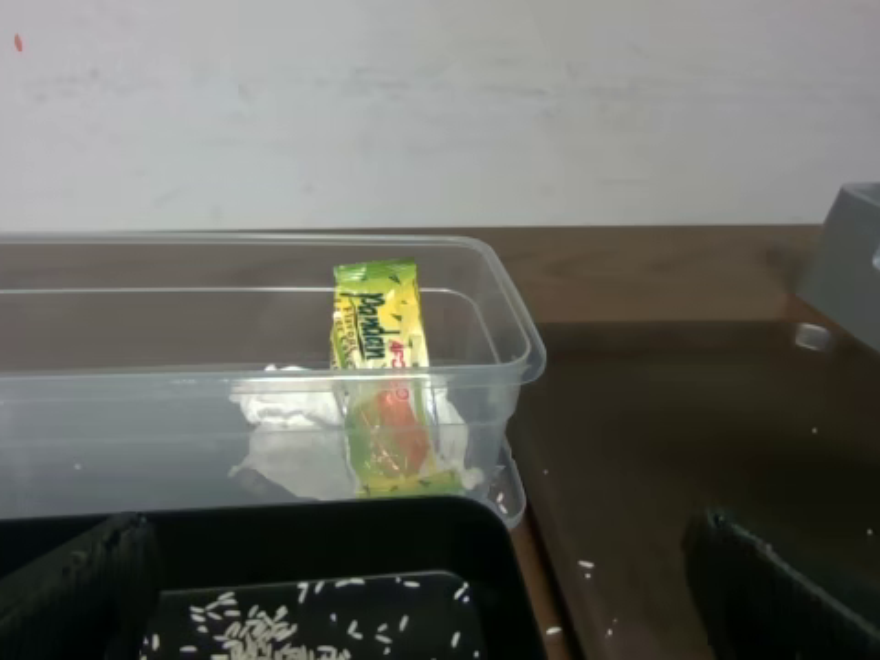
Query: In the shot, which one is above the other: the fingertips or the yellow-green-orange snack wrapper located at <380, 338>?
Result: the yellow-green-orange snack wrapper located at <380, 338>
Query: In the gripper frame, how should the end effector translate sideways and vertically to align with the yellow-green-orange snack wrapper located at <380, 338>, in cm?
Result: left by 2.0, down by 7.0
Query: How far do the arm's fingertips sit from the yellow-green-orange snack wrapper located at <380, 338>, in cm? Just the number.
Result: 22.3
